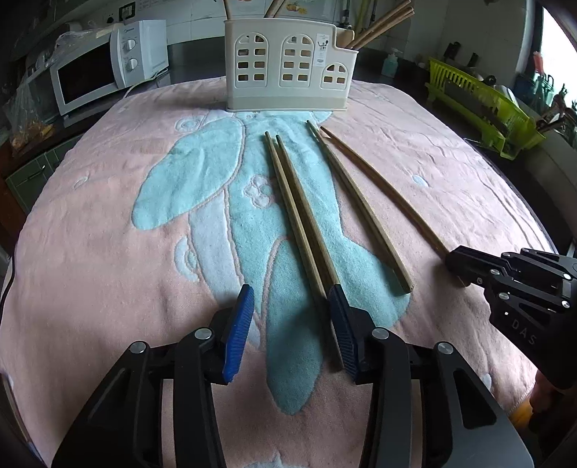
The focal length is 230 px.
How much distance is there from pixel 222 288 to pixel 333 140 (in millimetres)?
210

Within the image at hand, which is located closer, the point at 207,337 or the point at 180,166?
the point at 207,337

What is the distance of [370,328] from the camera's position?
0.273ft

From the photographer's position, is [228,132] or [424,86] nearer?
[228,132]

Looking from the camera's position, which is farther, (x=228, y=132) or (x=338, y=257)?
(x=228, y=132)

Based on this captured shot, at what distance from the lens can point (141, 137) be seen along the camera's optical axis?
0.789ft

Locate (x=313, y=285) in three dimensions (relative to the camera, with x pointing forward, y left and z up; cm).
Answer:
(13.7, -1.5, -3.2)

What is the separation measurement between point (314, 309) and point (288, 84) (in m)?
0.295

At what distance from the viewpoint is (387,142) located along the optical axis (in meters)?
0.268

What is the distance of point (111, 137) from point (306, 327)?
1.230 feet

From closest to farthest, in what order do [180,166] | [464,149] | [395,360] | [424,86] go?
[395,360]
[180,166]
[464,149]
[424,86]

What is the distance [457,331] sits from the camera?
4.63 inches

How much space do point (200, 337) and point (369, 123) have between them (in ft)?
1.140

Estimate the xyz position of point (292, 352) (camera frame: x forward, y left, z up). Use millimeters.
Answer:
(113, -2, -65)

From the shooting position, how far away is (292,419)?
0.088 m

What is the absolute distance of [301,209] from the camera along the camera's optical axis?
0.575 feet

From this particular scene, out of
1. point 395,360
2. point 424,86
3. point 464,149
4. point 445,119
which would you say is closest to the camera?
point 395,360

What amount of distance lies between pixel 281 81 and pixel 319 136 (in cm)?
11.2

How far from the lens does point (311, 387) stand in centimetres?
10.0

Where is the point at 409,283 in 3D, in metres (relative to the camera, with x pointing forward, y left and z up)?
(0.137, -0.083, -0.034)

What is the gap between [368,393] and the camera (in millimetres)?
97

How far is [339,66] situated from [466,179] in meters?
0.248

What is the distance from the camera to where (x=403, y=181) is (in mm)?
215
